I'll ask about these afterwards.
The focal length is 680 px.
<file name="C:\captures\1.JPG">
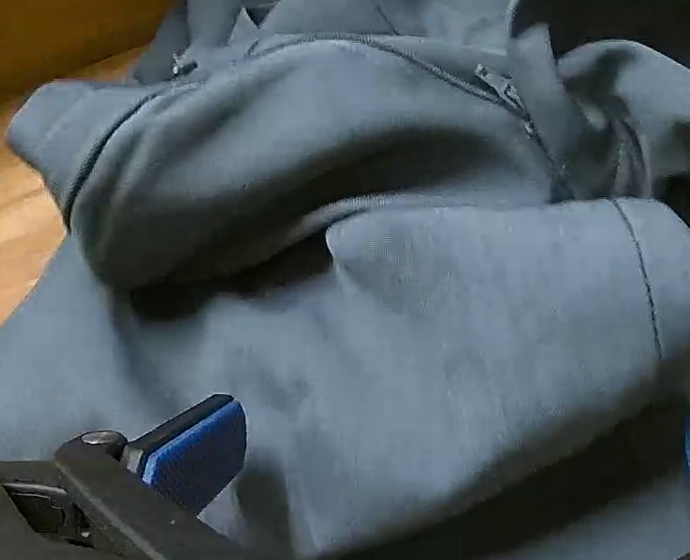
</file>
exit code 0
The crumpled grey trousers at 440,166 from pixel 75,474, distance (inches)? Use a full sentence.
Pixel 75,474 lies at a distance from the crumpled grey trousers at 440,166 of about 5.0in.

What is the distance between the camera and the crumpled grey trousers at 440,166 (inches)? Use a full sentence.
The distance between the lens and the crumpled grey trousers at 440,166 is 7.2in.

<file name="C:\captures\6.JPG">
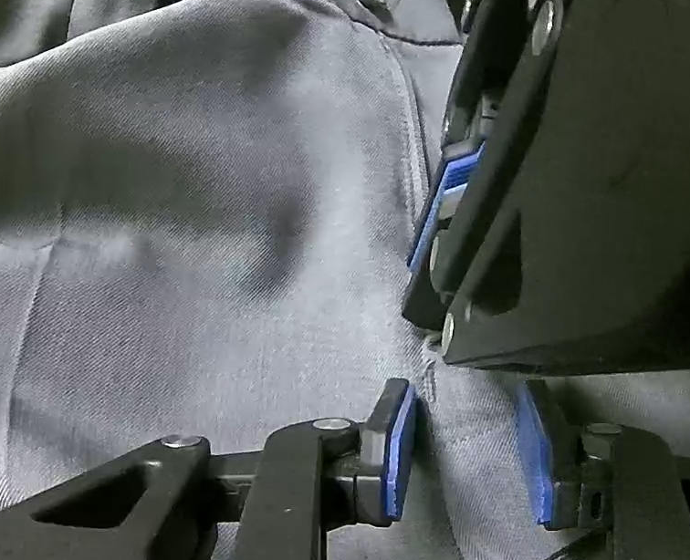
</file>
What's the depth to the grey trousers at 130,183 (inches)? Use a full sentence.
The depth of the grey trousers at 130,183 is 6.1in.

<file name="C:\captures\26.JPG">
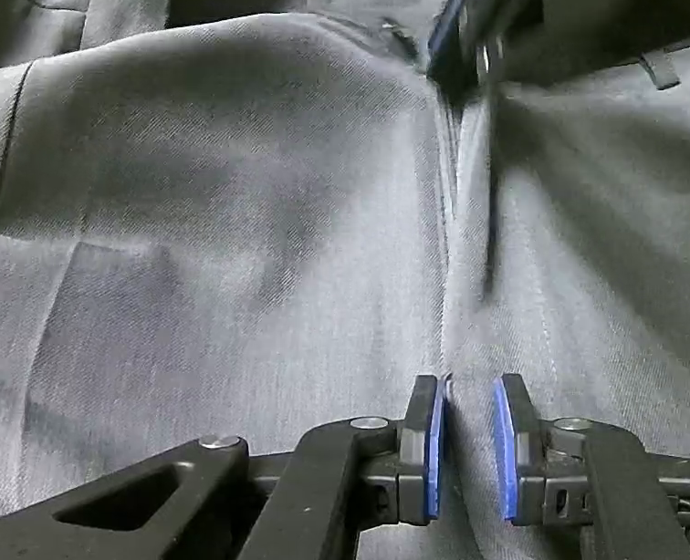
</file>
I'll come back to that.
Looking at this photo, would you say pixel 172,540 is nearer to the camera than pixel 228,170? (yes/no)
Yes.

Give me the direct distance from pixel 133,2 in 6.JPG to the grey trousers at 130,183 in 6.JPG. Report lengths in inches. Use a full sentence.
As the crow flies, pixel 133,2 in 6.JPG to the grey trousers at 130,183 in 6.JPG is 2.3in.

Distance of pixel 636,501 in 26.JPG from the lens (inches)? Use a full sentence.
Looking through the camera, pixel 636,501 in 26.JPG is about 2.8in away.

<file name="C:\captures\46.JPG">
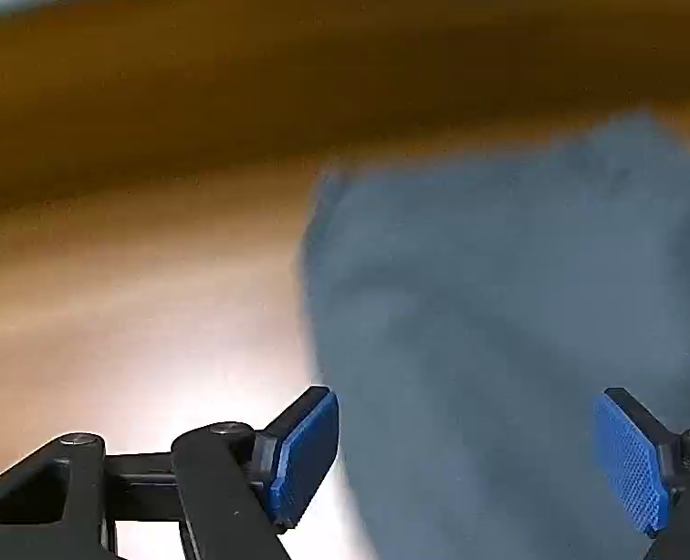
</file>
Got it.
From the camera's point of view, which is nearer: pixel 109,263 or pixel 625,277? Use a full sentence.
Between pixel 109,263 and pixel 625,277, the lens is nearest to pixel 625,277.

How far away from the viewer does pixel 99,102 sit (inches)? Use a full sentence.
Seen from the camera, pixel 99,102 lies at a depth of 14.9in.

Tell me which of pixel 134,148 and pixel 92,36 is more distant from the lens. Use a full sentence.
Seen from the camera, of pixel 134,148 and pixel 92,36 the further one is pixel 134,148.

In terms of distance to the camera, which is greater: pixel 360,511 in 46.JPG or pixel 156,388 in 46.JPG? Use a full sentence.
Of pixel 360,511 in 46.JPG and pixel 156,388 in 46.JPG, the camera is farther from pixel 156,388 in 46.JPG.

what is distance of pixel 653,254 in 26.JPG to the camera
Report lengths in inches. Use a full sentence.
Pixel 653,254 in 26.JPG is at a depth of 6.1in.

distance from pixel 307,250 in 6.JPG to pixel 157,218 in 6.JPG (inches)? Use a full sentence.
The segment joining pixel 307,250 in 6.JPG and pixel 157,218 in 6.JPG has a length of 1.5in.

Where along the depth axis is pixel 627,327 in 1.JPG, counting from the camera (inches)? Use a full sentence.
Pixel 627,327 in 1.JPG sits 5.0in from the camera.

